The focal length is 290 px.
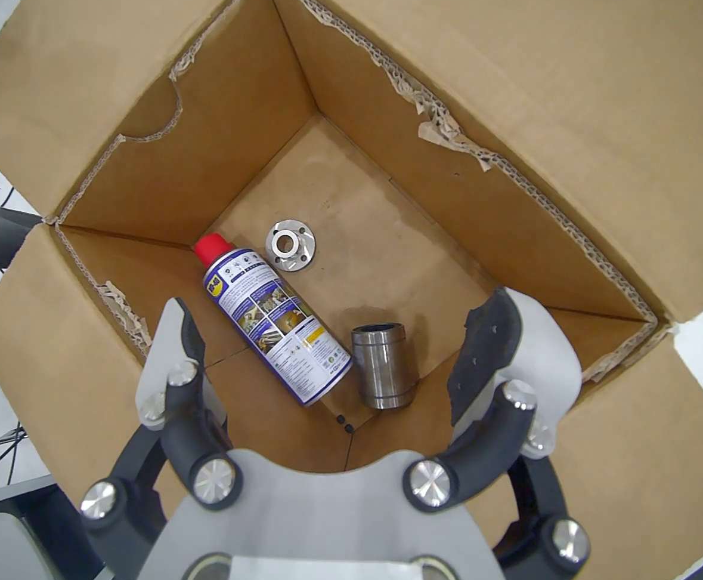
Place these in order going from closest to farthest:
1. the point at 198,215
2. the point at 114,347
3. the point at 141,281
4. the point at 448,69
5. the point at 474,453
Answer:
the point at 474,453 → the point at 448,69 → the point at 114,347 → the point at 141,281 → the point at 198,215

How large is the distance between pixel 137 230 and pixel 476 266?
1.040 ft

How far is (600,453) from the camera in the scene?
136 mm

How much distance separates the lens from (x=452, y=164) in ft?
0.581

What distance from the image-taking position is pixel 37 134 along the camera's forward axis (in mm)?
165

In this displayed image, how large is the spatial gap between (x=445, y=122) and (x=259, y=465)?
0.167 m

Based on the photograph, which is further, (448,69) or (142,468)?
(448,69)

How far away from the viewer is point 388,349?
0.849 ft

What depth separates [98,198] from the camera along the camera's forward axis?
187mm

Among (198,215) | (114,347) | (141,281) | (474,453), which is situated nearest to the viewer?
(474,453)

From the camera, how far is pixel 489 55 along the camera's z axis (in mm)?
128

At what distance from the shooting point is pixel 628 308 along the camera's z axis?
143 mm

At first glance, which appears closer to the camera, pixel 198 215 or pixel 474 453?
pixel 474 453

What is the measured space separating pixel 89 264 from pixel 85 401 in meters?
0.094

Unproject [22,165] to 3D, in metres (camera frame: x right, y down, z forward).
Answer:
(-0.231, -0.088, 0.169)

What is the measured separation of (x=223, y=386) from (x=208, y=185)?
179 millimetres

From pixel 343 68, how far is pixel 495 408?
21.2cm

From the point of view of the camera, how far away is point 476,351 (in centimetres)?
9.3

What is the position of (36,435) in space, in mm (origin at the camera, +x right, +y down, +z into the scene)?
(-228, 106, 178)

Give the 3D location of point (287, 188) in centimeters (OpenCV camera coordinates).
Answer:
(-7.3, -11.1, 30.7)

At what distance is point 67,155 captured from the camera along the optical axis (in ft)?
0.553

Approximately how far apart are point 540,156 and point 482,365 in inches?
4.19
